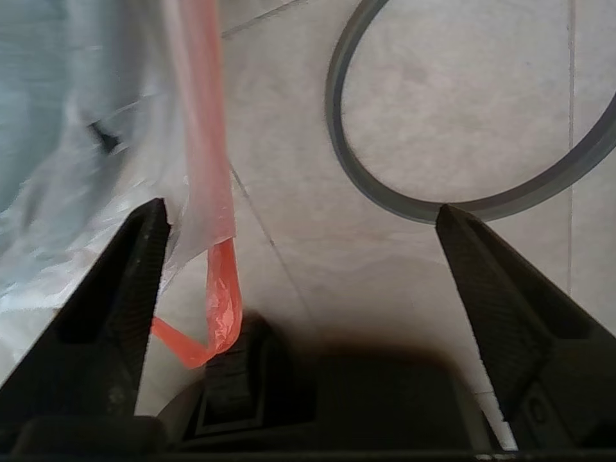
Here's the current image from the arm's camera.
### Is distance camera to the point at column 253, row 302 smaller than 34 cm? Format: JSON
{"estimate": false}

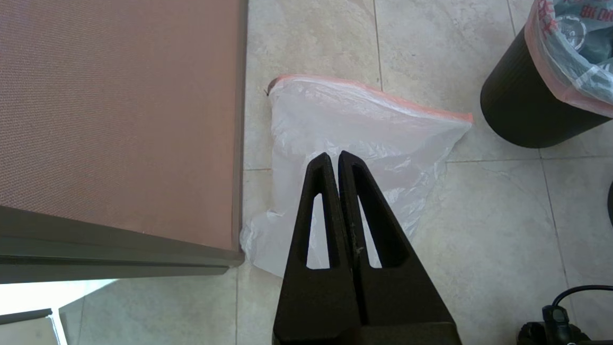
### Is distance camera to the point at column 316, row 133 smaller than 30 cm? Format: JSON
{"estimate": false}

